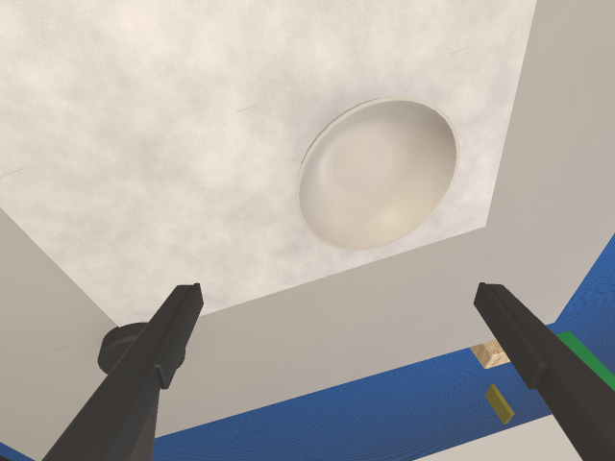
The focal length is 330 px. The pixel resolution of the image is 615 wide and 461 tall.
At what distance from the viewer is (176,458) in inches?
91.54

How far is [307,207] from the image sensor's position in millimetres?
289

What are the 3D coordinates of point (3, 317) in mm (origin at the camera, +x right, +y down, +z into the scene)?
(-294, 84, 319)

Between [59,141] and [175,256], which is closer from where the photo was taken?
[59,141]

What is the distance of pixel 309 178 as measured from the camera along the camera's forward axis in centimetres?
28.5

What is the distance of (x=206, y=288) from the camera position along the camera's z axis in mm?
357

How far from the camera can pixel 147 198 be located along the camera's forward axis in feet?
0.91

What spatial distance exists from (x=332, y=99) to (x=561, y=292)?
0.56 meters

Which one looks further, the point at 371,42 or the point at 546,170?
the point at 546,170

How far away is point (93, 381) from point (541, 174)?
591mm

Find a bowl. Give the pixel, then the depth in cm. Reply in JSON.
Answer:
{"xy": [377, 173], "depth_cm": 31.3}

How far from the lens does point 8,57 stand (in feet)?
0.66

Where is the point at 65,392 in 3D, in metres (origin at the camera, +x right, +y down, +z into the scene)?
(-0.300, 0.201, 0.411)

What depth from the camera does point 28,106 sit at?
21.8 cm

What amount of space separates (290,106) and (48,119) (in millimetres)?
168

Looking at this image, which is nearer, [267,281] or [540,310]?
[267,281]

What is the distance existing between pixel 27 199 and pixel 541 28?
1.421 ft

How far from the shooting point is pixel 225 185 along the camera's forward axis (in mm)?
288
